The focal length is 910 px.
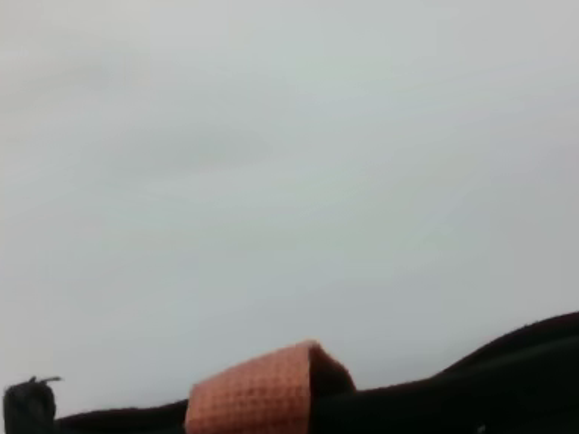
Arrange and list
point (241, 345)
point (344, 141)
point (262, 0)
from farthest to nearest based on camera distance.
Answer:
1. point (262, 0)
2. point (344, 141)
3. point (241, 345)

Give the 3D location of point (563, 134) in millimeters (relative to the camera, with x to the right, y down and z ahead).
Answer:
(177, -53, 593)

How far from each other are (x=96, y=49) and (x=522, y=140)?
0.302 meters

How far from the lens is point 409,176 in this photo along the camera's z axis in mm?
557

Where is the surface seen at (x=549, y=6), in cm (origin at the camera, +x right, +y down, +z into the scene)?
(20.2, -16.3, 71.7)

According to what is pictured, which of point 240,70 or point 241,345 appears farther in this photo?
point 240,70

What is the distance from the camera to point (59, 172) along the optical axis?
1.815 feet

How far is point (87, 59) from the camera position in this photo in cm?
64.4

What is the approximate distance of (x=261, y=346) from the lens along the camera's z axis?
45.4 cm

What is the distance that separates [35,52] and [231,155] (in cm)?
18.1

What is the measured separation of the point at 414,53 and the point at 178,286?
0.279 m

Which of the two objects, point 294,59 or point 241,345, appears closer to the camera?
point 241,345

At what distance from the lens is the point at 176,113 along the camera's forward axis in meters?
0.600

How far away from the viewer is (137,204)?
1.745ft

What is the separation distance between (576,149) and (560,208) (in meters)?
0.061

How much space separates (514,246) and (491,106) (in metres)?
0.137

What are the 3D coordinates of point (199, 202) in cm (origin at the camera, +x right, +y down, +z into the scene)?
(-5.2, -0.8, 53.4)

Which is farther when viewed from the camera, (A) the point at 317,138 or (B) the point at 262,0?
(B) the point at 262,0

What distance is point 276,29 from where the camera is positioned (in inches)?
26.87

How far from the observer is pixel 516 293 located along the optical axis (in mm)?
485

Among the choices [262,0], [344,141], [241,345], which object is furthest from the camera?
[262,0]

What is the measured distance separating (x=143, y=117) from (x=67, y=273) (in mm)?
145

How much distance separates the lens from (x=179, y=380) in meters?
0.437
